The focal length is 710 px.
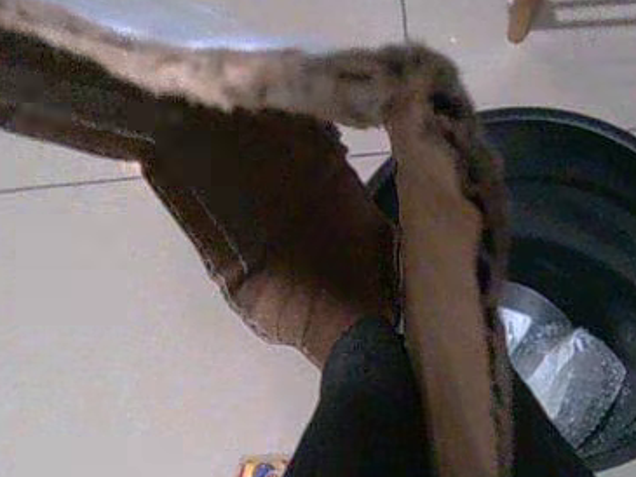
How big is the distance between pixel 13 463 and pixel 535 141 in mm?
571

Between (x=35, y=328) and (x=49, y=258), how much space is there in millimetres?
78

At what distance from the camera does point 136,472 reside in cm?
66.6

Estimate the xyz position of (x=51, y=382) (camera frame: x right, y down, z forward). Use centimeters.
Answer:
(-26.9, 14.6, 71.6)

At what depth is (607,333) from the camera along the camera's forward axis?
0.585m

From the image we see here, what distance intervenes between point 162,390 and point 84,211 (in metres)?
0.226

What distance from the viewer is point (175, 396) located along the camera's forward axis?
2.264 feet

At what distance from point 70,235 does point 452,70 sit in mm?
772

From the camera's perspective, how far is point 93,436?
27.05 inches

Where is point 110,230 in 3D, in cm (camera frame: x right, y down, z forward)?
(-22.3, -0.7, 77.3)

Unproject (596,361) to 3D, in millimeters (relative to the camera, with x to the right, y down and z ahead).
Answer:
(238, 105, 584)

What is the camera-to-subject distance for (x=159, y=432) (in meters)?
0.678

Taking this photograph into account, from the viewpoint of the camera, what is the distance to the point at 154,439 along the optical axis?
67.6cm

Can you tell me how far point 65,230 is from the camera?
0.781 metres

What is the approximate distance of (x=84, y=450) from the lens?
683mm

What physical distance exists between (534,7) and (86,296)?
578mm

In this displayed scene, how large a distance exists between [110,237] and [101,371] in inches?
5.77

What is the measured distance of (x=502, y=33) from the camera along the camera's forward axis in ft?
2.641
